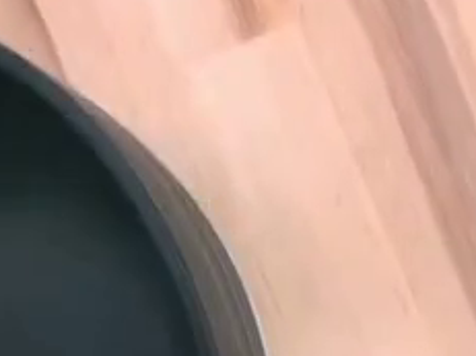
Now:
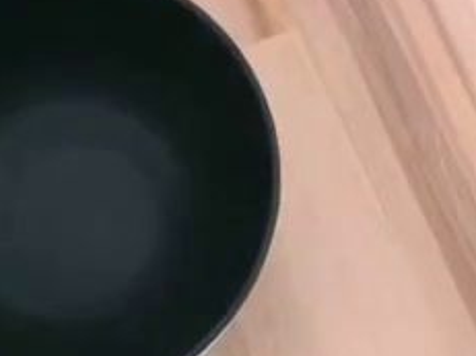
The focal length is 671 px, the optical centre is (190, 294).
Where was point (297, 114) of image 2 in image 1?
[294, 147]
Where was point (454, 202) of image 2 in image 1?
out of view
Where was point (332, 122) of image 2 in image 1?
[343, 158]
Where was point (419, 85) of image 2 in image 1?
[467, 100]
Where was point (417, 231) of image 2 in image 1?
[454, 311]
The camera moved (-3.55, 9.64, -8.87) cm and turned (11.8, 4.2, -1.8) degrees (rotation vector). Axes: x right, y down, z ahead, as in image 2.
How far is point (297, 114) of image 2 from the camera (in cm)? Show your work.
Same point in image 1: (294, 147)
Lens distortion: small
With the camera's turn undone = (294, 147) rotated by (-11.8, -4.2, 1.8) degrees = (244, 291)
Parallax in y = 291 − 114 = 177 px
Pixels from centre = 291 − 294 = -3 px
Depth = (focal length × move down − pixels from centre × move ahead) ÷ parallax = (671 × 9.64 − (-3) × (-8.87)) ÷ 177 = (6468.44 − 26.61) ÷ 177 = 6441.83 ÷ 177 = 36.4 cm
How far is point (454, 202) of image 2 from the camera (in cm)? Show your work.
Same point in image 1: out of view, so can't triangulate
Estimated depth ≈ 35.0 cm
